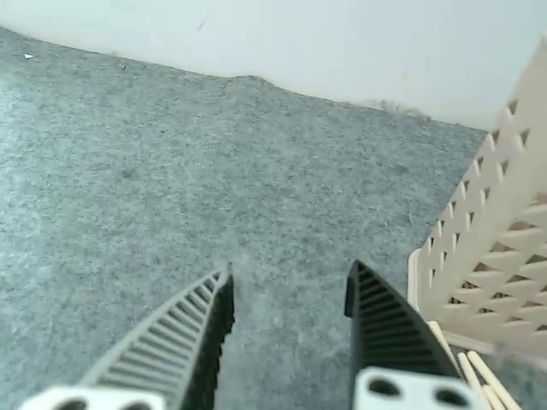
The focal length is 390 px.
### What distance is the basket at (x=497, y=248) from the camera at? Report lengths in cm.
17.4 centimeters from the camera.

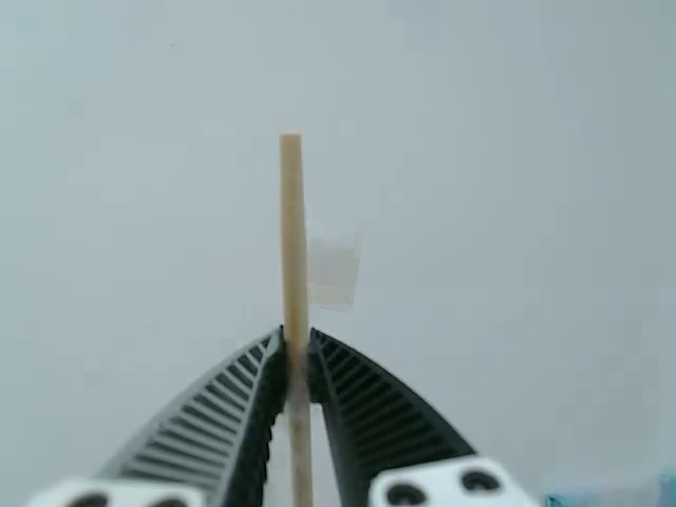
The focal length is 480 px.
### What distance is pixel (x=316, y=299) from the camera at? Report lengths in cm.
45.8 centimeters from the camera.

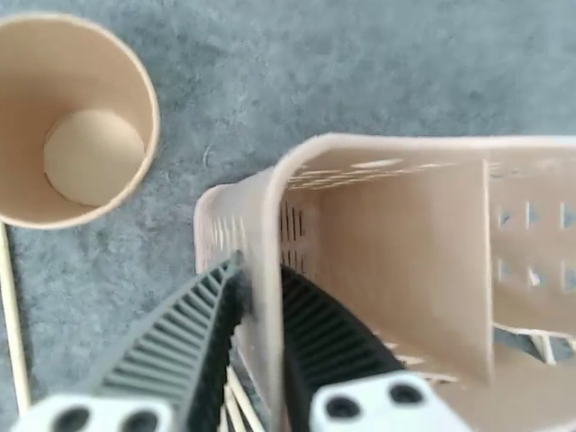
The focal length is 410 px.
### What distance is pixel (x=100, y=178) from the camera at? Report lengths in cm.
22.2 centimeters from the camera.

